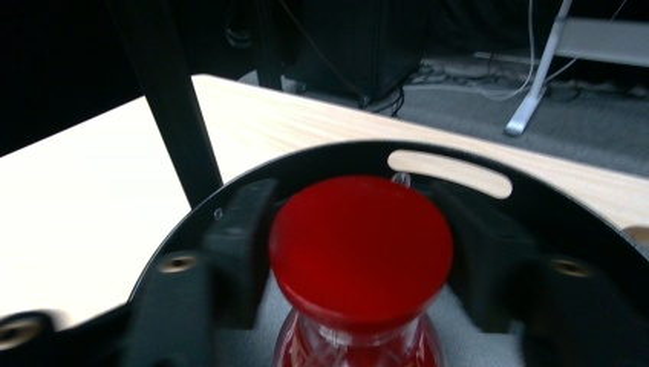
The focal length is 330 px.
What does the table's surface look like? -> It has a pale, light wood-like finish.
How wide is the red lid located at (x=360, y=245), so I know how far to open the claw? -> ~0.039 metres.
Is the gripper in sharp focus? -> No, it's blurry
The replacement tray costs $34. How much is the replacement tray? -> The replacement tray costs $34.
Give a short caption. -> Gripper over a red-capped bottle in a tray
